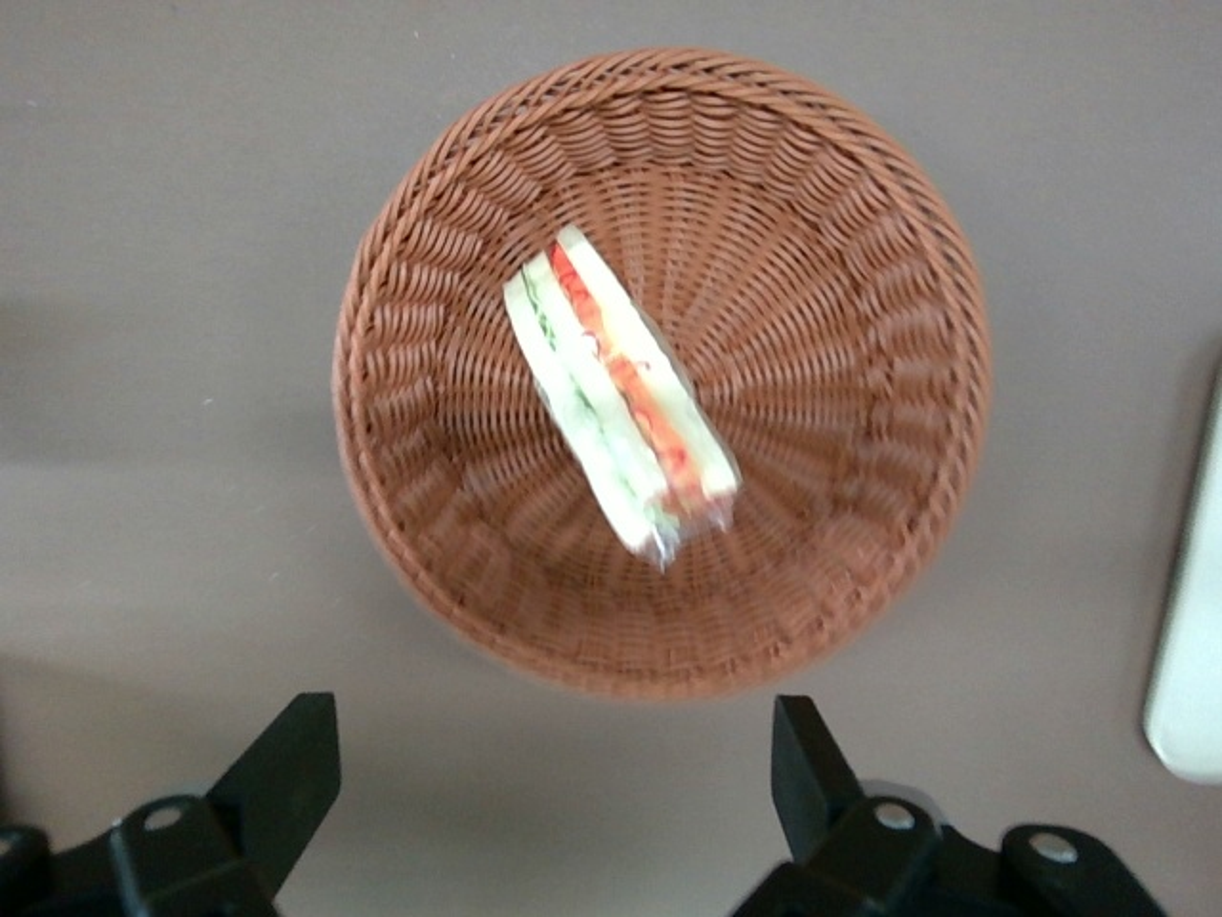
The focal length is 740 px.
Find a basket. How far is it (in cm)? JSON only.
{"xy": [860, 480], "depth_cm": 37.5}
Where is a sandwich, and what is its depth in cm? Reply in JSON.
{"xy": [623, 402], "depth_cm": 29.3}
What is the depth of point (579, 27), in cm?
34.3
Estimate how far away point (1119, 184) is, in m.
0.363
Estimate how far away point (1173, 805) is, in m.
0.449
